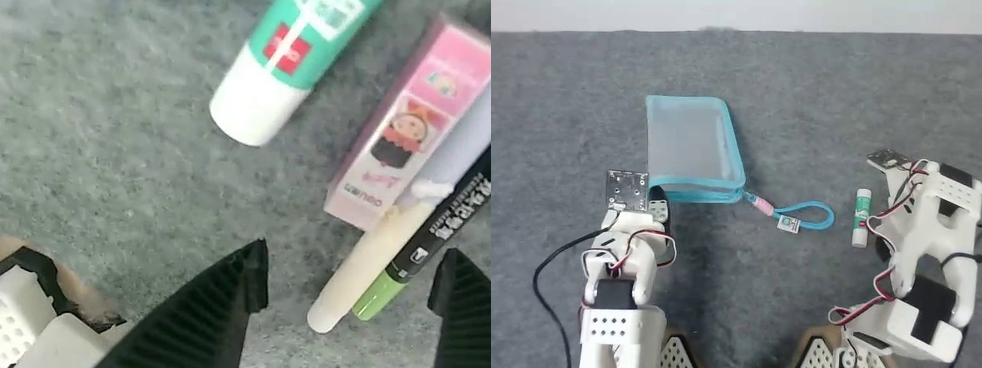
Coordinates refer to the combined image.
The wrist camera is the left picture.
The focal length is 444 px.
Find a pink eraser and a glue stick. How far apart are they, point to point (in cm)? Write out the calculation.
Pink eraser: pixel (415, 137), depth ~ 11.6 cm
Glue stick: pixel (306, 37), depth ~ 10.2 cm
Difference across the image ~ 3.5 cm
Depth difference = 11.6 - 10.2 = 1.4 cm
Straight-line distance = sqrt(difference across the image**2 + depth difference**2) = sqrt(3.5**2 + 1.4**2) = 3.8 cm
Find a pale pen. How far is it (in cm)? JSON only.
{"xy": [454, 166], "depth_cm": 12.3}
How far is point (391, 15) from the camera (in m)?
0.11
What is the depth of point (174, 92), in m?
0.14
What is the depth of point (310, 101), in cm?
13.1
